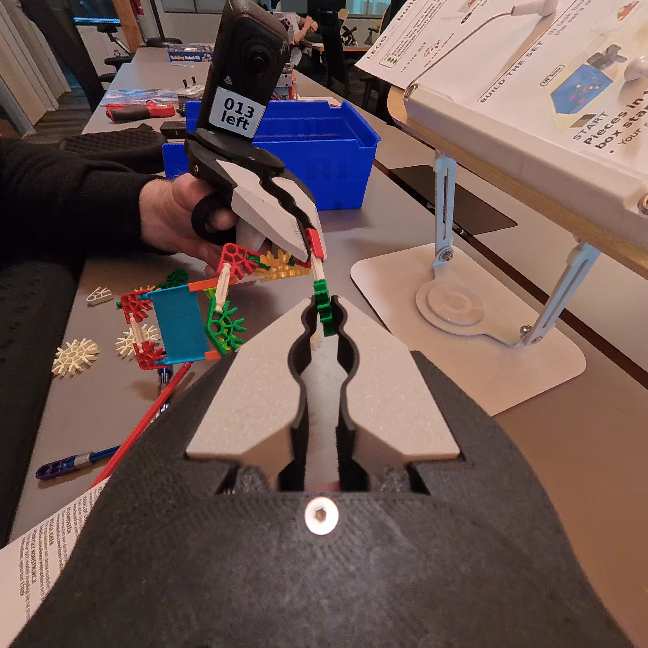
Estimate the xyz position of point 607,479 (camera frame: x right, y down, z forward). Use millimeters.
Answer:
(210, 115, 204)

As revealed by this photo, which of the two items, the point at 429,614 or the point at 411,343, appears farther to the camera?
the point at 411,343

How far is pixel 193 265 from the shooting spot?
0.354 m

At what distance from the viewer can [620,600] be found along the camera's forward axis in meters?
0.163

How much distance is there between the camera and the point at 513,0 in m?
0.206

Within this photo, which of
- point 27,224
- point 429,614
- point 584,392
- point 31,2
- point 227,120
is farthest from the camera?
point 31,2

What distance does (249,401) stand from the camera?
0.249 ft

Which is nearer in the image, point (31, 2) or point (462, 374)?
point (462, 374)

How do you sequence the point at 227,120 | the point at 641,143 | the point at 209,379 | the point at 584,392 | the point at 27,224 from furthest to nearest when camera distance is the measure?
the point at 27,224 > the point at 584,392 > the point at 227,120 > the point at 641,143 > the point at 209,379

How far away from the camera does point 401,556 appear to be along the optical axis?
45 millimetres

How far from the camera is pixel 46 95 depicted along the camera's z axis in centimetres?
345.9

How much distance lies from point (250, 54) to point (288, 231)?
0.139 metres

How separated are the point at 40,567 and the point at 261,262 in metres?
0.203

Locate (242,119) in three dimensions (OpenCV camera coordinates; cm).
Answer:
(-6.8, -17.0, 23.2)

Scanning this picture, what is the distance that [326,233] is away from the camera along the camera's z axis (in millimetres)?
409

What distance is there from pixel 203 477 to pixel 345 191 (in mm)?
446

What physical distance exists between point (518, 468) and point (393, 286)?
28.4 centimetres

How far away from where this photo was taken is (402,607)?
40 mm

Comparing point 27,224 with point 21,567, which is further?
point 27,224

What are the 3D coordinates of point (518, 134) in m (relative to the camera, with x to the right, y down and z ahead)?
(0.106, -0.104, 0.152)

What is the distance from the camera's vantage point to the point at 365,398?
77mm

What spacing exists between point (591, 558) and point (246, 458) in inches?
9.76

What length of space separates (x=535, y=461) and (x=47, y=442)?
37.1 cm
